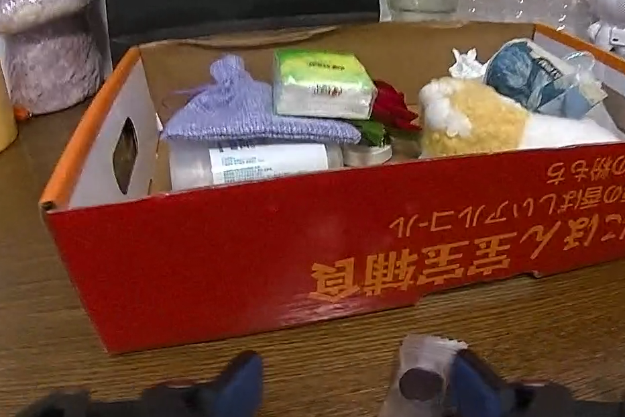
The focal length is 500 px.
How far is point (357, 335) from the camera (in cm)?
19.5
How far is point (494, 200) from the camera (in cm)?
18.2
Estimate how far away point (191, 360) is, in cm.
18.3
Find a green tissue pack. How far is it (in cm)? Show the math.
Position in the image: (313, 82)
Endpoints: (273, 81), (374, 87)
Size in the image = √((374 − 273)² + (87 − 81)²) = 101 px
Real size ≈ 5.1 cm
Distance from the camera = focal length × real size / size in the image = 500 × 5.1 / 101 = 25.2 cm
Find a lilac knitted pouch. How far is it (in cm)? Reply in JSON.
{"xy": [235, 107], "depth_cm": 25.1}
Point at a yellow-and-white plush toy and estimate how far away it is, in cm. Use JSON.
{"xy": [466, 115], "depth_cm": 23.5}
